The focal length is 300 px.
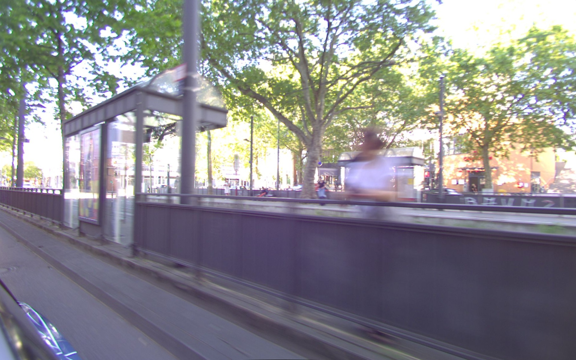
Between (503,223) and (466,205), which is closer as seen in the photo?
(466,205)

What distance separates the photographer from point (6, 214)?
470 inches

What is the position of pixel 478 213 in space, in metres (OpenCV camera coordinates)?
(7.92, 1.38, 12.19)

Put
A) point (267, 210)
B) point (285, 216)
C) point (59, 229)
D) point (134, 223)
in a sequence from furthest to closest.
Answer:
point (267, 210) > point (285, 216) > point (134, 223) > point (59, 229)

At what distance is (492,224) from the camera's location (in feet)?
31.1

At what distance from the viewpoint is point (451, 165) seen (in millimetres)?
49660

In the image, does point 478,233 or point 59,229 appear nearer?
point 59,229

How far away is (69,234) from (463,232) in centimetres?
995

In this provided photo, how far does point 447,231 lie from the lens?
903cm

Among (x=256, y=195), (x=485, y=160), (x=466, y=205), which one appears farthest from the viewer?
(x=485, y=160)

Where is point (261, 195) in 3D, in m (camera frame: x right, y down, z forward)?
(-0.21, 0.15, 2.80)

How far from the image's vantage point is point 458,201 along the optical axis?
173 cm

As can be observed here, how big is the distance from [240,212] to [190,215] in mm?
2433

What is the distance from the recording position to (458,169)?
48.2 metres

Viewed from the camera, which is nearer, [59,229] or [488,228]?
[59,229]

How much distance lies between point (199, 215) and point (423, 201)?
487 inches

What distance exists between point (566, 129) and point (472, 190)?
16.3 meters

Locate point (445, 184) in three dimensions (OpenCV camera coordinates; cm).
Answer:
(3076, 106, 5688)

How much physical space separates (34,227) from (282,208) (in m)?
9.83

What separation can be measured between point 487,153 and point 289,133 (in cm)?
2248

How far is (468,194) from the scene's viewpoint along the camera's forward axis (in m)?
14.4

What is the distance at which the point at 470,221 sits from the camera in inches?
389

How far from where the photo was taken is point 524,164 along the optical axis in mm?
44495
